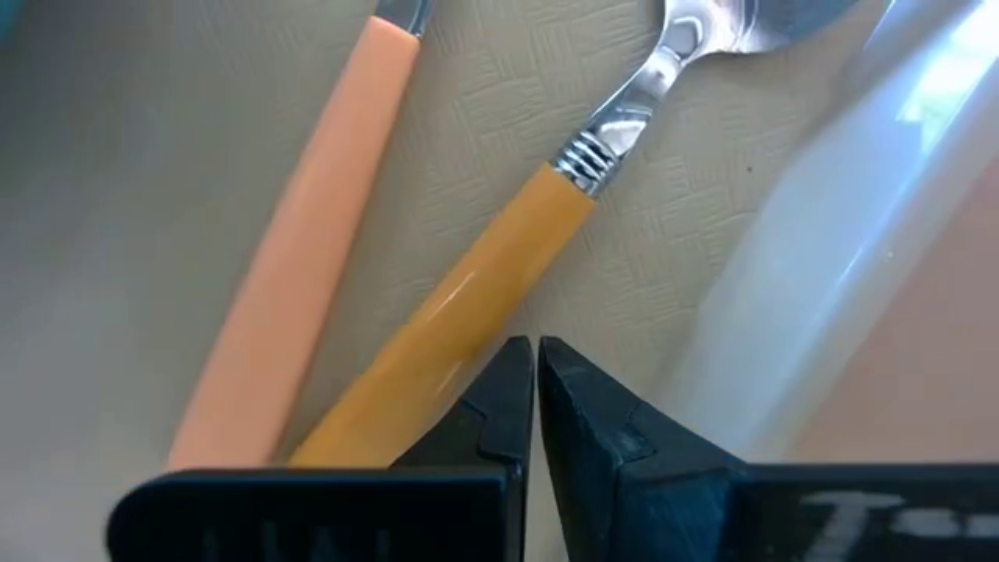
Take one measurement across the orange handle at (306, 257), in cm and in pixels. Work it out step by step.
Actual size ≈ 1.7 cm
Endpoints: (263, 239), (340, 272)
Size in the image = sqrt((340 - 263)^2 + (272 - 239)^2) = 84 px
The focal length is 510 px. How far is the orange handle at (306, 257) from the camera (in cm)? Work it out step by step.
Depth = focal length * actual size / size in the image = 510 * 1.7 / 84 = 10.3 cm
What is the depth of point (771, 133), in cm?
11.6
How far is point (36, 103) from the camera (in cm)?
11.0
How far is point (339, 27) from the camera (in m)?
0.11
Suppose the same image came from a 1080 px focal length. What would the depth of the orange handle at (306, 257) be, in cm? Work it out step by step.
Depth = focal length * actual size / size in the image = 1080 * 1.7 / 84 = 21.9 cm
